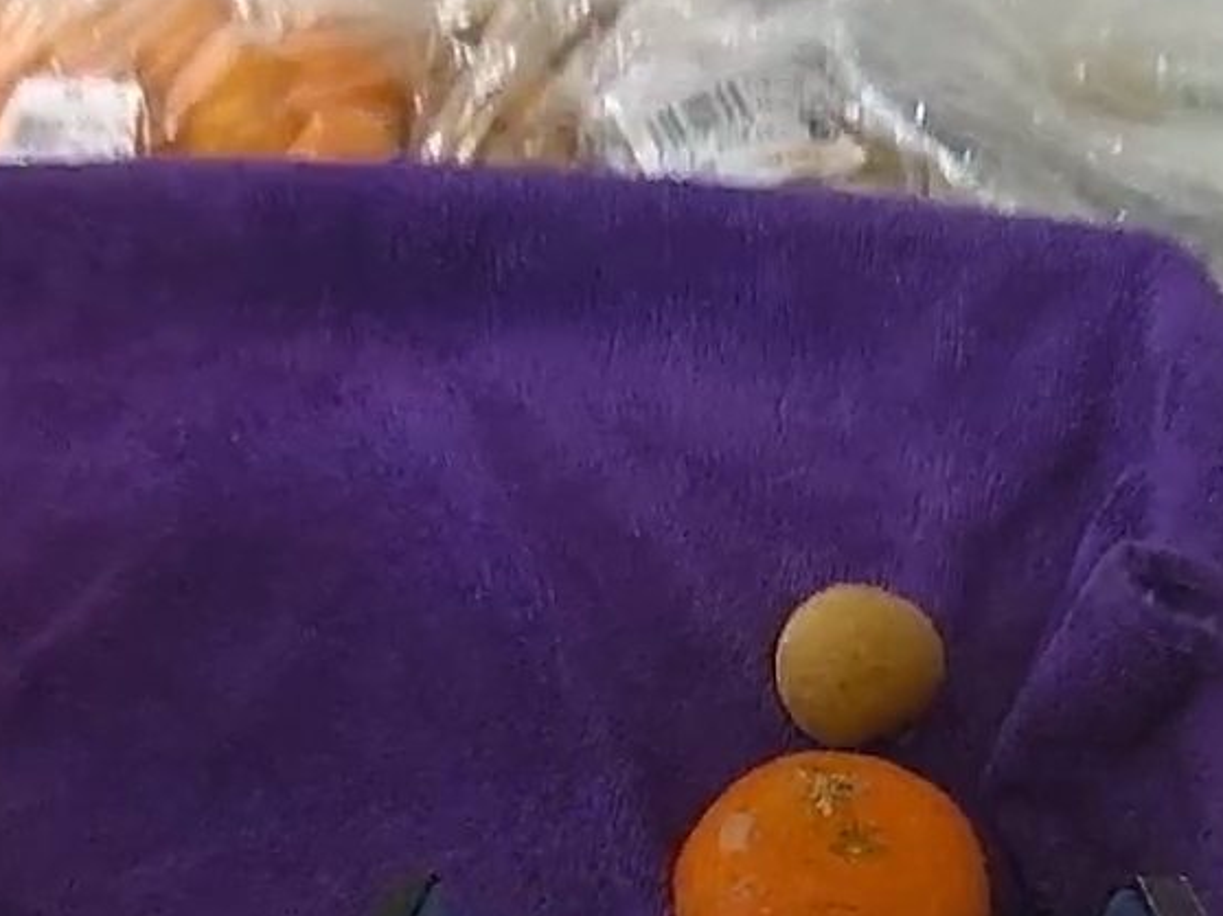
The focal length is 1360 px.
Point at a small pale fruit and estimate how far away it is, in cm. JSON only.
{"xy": [860, 660], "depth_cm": 20.0}
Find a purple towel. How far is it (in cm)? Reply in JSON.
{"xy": [360, 533], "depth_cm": 23.8}
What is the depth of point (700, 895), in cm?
16.8
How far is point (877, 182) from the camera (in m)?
0.279
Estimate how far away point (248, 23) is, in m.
0.313
